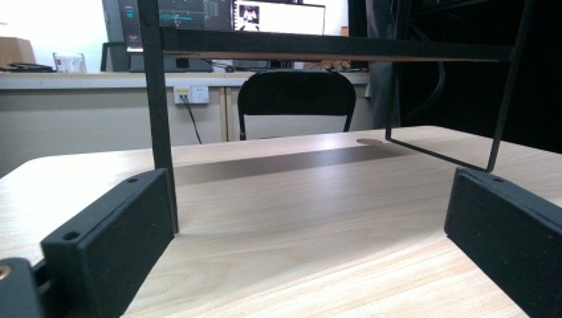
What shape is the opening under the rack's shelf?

It is roughly rectangular.

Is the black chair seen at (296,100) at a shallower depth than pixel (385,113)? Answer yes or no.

Yes.

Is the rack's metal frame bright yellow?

No, the rack's metal frame is black.

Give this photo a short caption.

Gripper view of a tabletop rack in an office

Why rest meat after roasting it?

Resting helps the meat keep more of its juices when it is cut.

